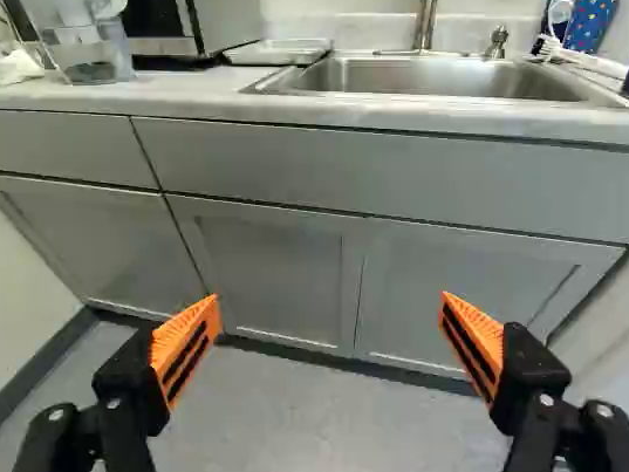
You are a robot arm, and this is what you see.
greater camera distance (the spot at (272,314), the spot at (101,412)) ... the spot at (272,314)
greater camera distance (the spot at (590,422), the spot at (80,227)) ... the spot at (80,227)
greater camera distance (the spot at (115,116), the spot at (221,446)) ... the spot at (221,446)
3D dist the spot at (272,314) to the spot at (115,116) ... 61.0 centimetres
